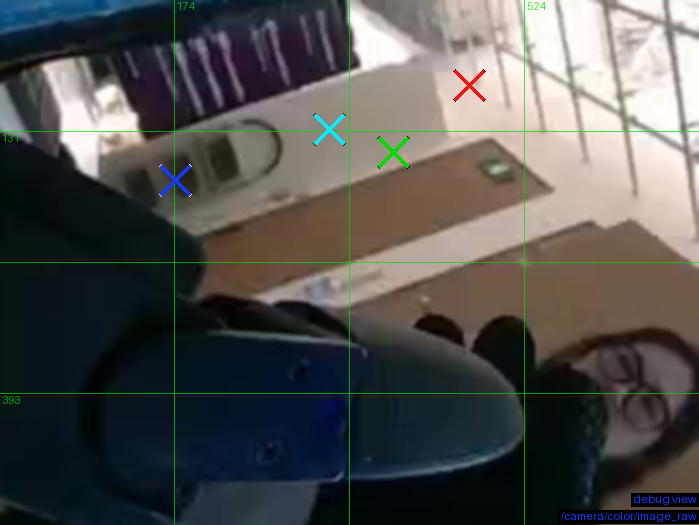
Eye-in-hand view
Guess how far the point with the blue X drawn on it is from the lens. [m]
4.83
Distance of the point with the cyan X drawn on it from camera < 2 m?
Nope
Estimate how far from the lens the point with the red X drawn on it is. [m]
5.42
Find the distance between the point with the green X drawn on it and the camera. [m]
4.95
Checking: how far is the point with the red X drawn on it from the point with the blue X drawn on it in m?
1.70
